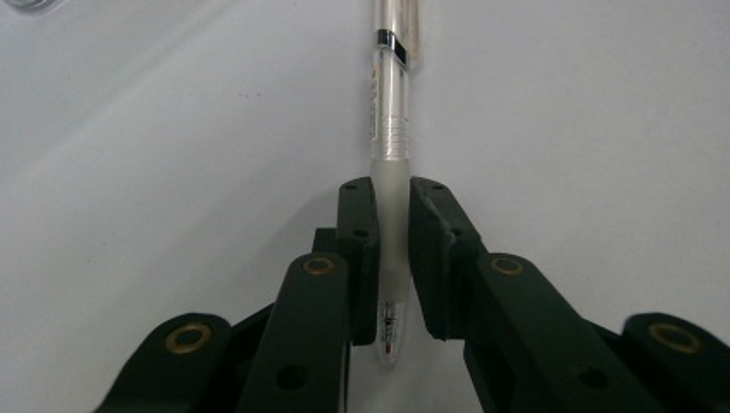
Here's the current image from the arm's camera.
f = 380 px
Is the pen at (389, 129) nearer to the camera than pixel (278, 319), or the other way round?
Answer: pixel (278, 319)
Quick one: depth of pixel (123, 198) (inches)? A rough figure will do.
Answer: 4
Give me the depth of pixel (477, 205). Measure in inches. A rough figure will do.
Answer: 5
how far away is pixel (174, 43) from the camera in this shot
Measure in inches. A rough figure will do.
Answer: 5
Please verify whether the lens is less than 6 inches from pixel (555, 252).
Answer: yes
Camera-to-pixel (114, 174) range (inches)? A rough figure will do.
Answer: 4
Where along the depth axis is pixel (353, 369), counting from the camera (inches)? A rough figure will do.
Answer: 4
